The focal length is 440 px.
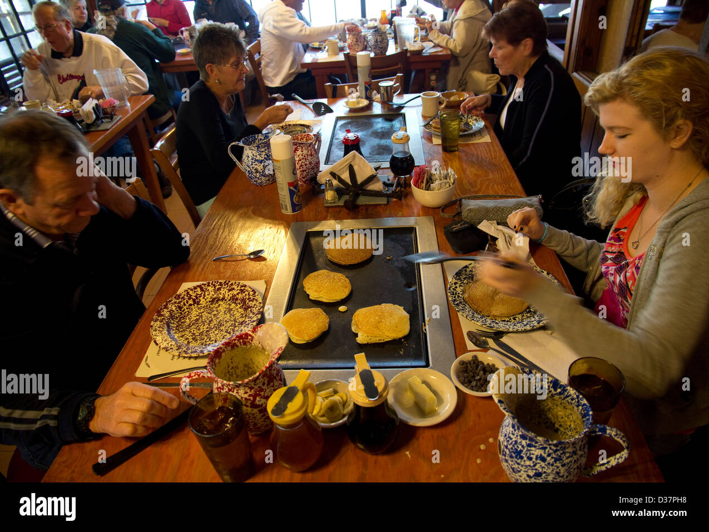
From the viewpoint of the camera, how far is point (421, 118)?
8.58ft

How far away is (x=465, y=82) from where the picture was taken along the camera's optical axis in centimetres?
418

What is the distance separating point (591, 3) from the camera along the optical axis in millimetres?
3238

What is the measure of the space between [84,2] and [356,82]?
2773 millimetres

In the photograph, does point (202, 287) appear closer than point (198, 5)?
Yes

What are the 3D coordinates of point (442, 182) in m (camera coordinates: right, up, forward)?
(0.35, 0.33, 1.73)

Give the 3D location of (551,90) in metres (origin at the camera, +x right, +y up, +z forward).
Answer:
(0.98, 0.87, 2.18)

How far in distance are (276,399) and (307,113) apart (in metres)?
2.37

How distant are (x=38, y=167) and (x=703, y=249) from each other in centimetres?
161

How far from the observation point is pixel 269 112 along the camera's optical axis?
8.63 ft

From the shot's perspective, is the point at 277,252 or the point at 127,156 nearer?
the point at 277,252

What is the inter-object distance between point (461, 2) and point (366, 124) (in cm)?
245

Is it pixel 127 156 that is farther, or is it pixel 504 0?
pixel 504 0

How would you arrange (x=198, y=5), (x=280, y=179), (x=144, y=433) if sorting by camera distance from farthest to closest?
(x=198, y=5) > (x=280, y=179) > (x=144, y=433)

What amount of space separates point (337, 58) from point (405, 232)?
3.12 m

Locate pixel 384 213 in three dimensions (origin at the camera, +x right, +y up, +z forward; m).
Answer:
(0.12, 0.21, 1.76)

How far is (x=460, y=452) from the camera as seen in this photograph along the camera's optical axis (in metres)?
0.91

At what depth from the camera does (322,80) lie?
13.9ft

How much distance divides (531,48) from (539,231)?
53.4 inches

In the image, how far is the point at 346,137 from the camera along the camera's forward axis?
6.61 ft

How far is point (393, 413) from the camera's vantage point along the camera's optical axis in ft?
3.04

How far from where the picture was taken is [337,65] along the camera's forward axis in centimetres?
412

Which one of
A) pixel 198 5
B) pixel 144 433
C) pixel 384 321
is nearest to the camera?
pixel 144 433
